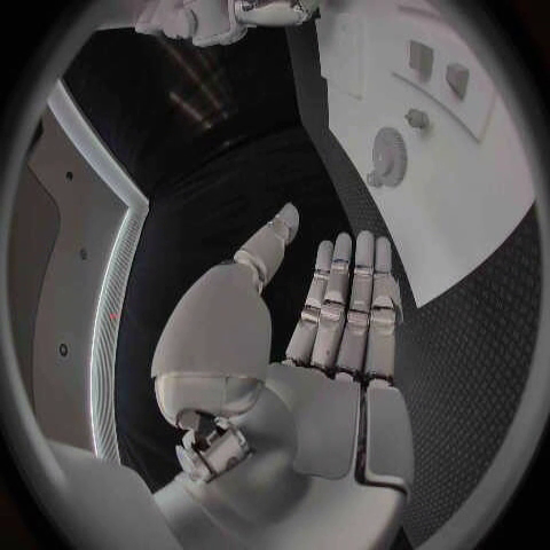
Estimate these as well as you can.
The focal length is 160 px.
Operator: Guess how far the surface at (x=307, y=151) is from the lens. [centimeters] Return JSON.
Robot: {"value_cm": 111.3}
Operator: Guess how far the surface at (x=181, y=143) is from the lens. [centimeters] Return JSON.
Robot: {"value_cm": 117.0}
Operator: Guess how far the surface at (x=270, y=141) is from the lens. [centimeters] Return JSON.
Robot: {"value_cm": 127.2}
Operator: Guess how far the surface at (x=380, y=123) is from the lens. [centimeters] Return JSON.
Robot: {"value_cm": 14.2}
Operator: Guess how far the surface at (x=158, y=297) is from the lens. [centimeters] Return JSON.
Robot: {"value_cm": 97.3}
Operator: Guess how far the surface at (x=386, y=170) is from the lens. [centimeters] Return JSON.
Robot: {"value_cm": 14.6}
